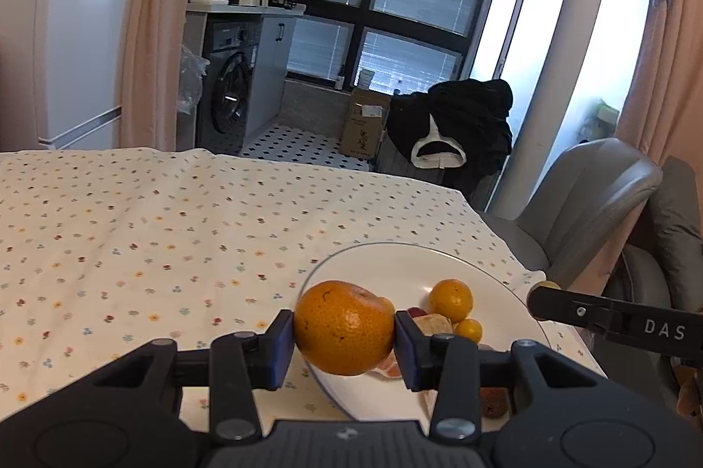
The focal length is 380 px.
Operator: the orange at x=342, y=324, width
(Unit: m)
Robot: 0.035 m, roughly.
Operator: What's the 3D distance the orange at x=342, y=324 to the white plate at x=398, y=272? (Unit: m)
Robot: Around 0.215 m.
